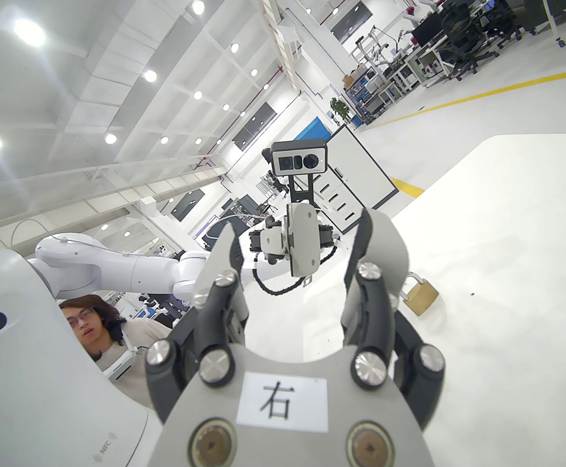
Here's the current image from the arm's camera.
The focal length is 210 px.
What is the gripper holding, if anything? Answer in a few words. Nothing
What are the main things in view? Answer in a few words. Gripper, robot arms, padlock, white table, person, office chairs, ceiling lights
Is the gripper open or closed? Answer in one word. Open
The lock located at (420,297) and the spot at (463,170): distance? Tell me briefly. I get 0.32 metres.
